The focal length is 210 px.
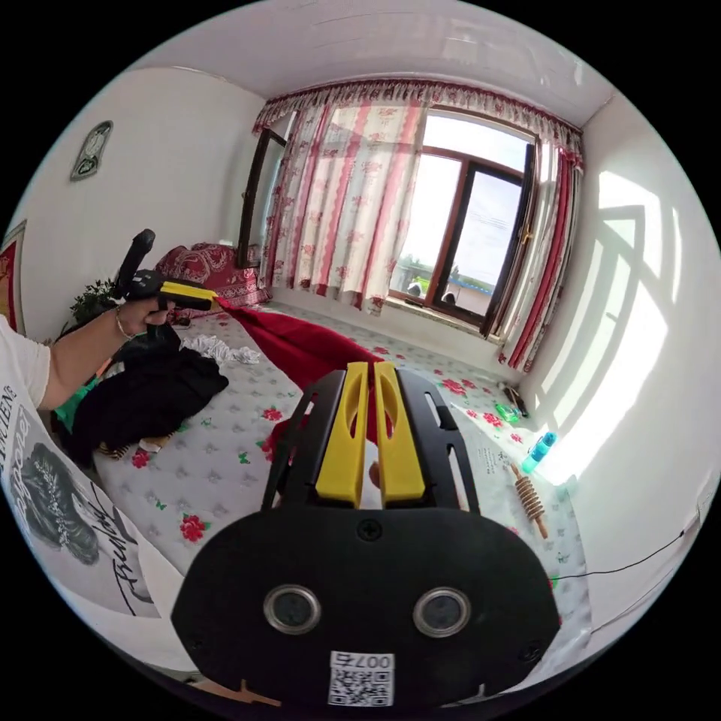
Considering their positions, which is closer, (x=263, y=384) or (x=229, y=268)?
(x=263, y=384)

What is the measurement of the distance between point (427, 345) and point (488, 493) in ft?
6.068

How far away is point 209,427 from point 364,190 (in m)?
2.621

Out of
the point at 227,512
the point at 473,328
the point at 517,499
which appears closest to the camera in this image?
the point at 227,512

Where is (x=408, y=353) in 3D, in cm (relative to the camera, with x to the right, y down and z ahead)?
(56.9, -16.9, 245.1)

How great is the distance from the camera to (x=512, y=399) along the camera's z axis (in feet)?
6.628

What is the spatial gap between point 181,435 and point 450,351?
8.725 ft

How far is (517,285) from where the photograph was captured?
1.905 meters

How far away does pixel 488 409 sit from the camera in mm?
1780

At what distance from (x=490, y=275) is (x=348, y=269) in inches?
69.43

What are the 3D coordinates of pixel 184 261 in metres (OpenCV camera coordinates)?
(-2.036, -1.219, 1.731)

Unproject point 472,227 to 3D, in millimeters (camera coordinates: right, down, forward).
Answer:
(1334, -1675, 2002)

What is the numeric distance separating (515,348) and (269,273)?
3262mm

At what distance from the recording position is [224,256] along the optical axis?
2.108 meters

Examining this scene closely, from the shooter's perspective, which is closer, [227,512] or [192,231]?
[227,512]

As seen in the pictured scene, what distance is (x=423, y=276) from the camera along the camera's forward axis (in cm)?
244.4

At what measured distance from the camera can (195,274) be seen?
1.844m

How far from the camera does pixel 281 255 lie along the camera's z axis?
2.520 m

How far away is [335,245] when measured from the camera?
228.3 centimetres

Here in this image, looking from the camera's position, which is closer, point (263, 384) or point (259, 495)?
point (259, 495)

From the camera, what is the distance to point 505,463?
1196 millimetres

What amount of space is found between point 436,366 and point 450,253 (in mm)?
1396

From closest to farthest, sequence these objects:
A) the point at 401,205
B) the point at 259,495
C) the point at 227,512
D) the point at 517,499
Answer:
the point at 227,512, the point at 259,495, the point at 517,499, the point at 401,205
